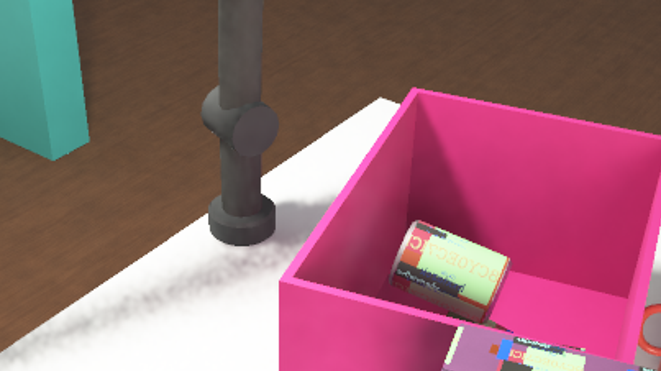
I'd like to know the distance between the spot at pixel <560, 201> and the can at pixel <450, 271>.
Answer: 23.7 centimetres
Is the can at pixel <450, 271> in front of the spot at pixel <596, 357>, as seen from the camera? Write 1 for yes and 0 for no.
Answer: 0
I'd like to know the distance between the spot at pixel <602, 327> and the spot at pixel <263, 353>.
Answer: 39.5 centimetres
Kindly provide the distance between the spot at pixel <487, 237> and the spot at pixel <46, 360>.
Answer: 53.9 centimetres
